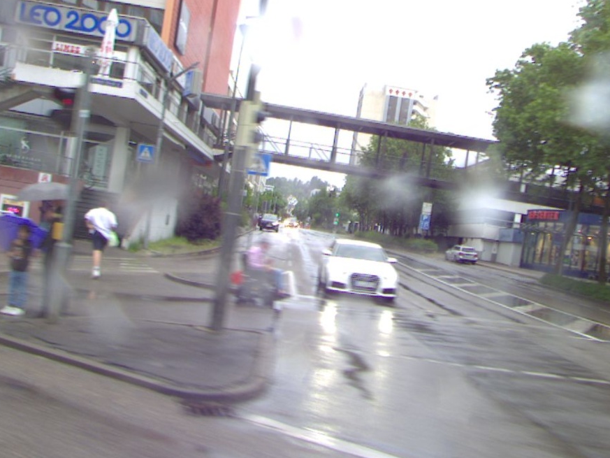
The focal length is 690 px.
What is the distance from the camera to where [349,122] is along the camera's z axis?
47.0 m

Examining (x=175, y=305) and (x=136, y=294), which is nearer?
(x=175, y=305)

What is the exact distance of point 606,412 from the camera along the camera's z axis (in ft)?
24.8

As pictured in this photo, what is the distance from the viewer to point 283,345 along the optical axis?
971cm

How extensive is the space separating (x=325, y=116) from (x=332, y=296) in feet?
100

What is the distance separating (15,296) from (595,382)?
8.23 meters

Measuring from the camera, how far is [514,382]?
8946 millimetres

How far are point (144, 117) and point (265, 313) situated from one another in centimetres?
1875

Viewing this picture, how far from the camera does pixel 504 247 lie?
7093cm

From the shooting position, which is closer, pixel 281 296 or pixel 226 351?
pixel 226 351

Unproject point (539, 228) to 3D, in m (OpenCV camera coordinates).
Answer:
(21.51, -0.02, 62.65)

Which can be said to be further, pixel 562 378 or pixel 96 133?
pixel 96 133

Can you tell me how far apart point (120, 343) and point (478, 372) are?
15.7ft

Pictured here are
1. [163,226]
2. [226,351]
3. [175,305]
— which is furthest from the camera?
[163,226]

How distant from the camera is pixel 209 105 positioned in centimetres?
4913

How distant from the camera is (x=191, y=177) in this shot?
51152mm

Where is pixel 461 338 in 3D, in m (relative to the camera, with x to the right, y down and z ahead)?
(2.88, 1.94, 12.55)

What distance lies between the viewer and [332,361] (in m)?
8.80

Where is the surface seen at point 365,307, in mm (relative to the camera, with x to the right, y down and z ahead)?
(1489, 1846, 16841)

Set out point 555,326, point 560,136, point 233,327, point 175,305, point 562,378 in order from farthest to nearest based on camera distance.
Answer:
1. point 560,136
2. point 555,326
3. point 175,305
4. point 233,327
5. point 562,378

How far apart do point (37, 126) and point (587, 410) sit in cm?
3437

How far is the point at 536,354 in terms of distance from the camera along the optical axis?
11.6 m

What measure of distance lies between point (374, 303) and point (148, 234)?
440 inches
